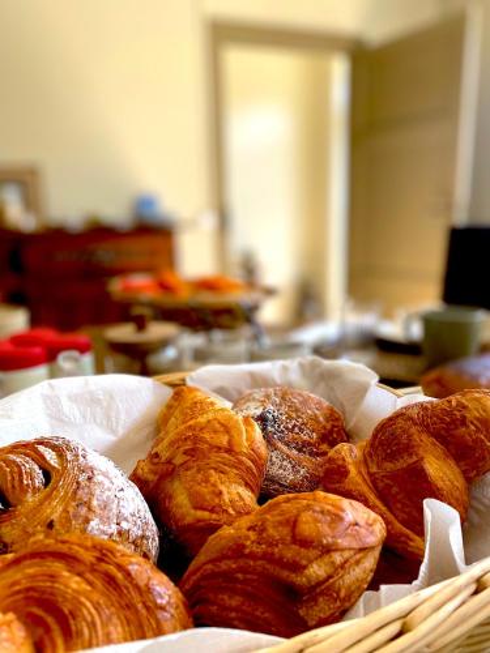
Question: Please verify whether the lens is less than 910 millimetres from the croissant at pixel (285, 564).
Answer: yes

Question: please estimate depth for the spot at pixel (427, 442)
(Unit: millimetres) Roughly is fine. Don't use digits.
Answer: four hundred sixty-five millimetres

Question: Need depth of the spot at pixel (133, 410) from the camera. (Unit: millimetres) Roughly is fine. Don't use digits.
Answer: five hundred thirty-nine millimetres

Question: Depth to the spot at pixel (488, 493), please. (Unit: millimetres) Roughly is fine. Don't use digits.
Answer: four hundred eighty-three millimetres

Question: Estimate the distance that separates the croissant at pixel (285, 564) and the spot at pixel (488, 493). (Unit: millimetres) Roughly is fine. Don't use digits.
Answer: one hundred thirty-seven millimetres

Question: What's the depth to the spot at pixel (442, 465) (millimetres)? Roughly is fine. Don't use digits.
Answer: four hundred sixty-three millimetres

